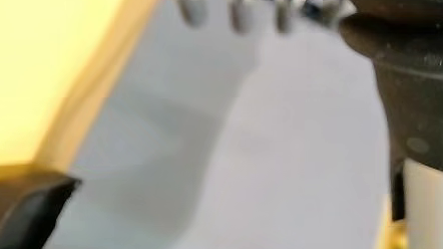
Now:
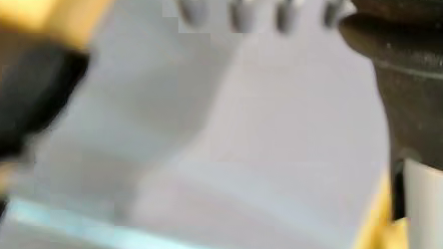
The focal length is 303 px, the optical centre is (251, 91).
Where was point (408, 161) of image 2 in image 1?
on the gripper
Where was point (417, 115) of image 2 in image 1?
on the gripper
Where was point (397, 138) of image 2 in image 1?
on the gripper
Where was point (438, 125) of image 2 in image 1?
on the gripper
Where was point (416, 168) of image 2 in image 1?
on the gripper
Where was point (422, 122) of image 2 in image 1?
on the gripper
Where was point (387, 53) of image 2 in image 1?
on the gripper
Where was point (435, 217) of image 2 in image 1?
on the gripper
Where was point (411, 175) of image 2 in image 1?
on the gripper
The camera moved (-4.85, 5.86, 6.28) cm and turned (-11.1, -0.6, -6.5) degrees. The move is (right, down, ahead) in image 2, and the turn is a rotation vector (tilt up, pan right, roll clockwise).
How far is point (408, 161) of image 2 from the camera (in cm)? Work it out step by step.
Match in image 1: it moves with the camera, so can't triangulate
Depth by eye ≈ 7.0 cm
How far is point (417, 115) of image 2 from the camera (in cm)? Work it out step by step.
Match in image 1: it moves with the camera, so can't triangulate
Depth by eye ≈ 6.3 cm
